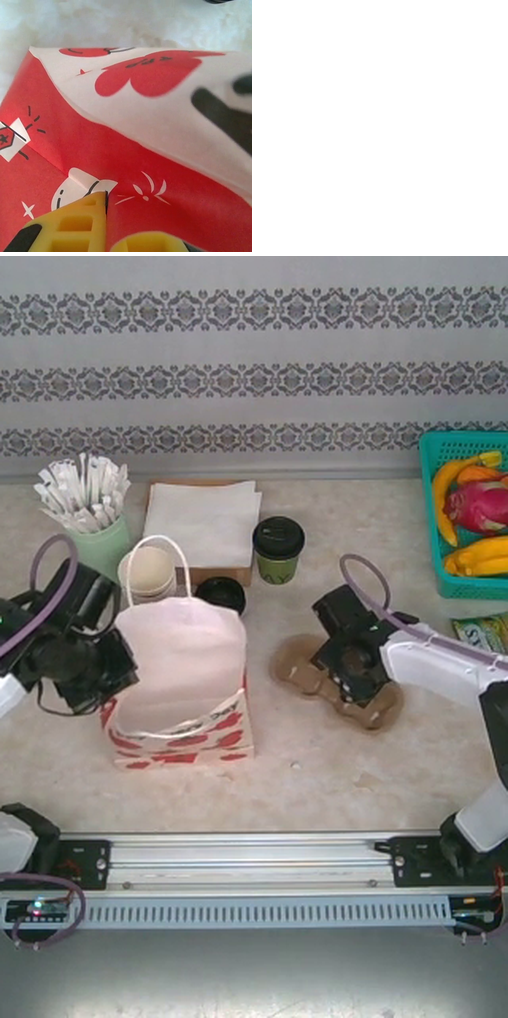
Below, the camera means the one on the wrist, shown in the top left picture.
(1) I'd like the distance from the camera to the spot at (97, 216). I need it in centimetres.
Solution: about 6.9 centimetres
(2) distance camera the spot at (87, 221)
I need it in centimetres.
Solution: about 7.1 centimetres
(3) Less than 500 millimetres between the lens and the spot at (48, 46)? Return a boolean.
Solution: true
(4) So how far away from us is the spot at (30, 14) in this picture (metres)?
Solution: about 0.210 metres
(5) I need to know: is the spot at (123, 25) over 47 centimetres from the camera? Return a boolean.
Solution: false
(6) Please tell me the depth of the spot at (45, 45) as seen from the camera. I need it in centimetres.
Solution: about 22.5 centimetres
